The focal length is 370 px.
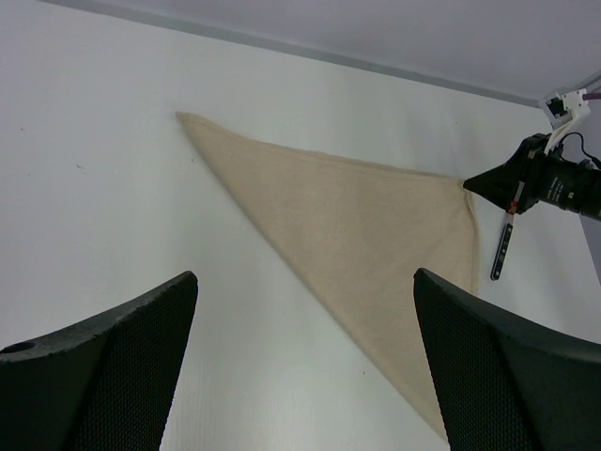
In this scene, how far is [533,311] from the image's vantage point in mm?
639

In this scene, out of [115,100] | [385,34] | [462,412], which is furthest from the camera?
[385,34]

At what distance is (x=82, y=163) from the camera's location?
43.7 cm

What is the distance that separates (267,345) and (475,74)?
66.9 cm

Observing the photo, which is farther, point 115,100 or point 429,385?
point 429,385

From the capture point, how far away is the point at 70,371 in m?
0.070

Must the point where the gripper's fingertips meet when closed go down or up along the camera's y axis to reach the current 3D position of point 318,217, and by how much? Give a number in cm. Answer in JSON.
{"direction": "up", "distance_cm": 3.5}

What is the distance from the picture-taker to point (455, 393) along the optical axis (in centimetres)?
10.5

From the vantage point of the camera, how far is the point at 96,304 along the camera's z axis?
1.306ft

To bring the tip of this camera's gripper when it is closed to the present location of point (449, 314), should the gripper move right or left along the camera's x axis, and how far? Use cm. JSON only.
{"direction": "right", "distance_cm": 4.5}

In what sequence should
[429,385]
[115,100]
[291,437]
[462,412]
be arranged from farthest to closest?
[429,385], [115,100], [291,437], [462,412]

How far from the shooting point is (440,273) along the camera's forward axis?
58.4cm

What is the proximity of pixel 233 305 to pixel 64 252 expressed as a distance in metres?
0.196

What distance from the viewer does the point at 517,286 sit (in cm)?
64.1

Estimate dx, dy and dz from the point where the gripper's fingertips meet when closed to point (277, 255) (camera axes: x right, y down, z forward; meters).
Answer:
(-0.036, 0.016, 0.343)

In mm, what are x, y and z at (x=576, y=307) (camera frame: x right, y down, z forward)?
(506, 147, 683)

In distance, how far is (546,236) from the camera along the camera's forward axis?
27.94 inches

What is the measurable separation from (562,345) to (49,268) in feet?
1.501

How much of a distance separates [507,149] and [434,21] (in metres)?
0.302

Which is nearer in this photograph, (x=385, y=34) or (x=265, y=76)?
(x=265, y=76)

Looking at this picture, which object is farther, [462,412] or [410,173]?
[410,173]

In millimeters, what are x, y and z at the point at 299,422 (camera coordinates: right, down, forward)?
(-8, 232, 440)

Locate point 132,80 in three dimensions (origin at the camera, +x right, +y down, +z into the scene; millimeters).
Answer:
(-233, -200, 493)

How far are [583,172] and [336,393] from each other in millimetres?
406

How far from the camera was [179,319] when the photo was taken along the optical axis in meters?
0.127

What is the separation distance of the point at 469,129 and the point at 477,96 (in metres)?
0.097

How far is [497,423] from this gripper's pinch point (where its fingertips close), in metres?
0.084
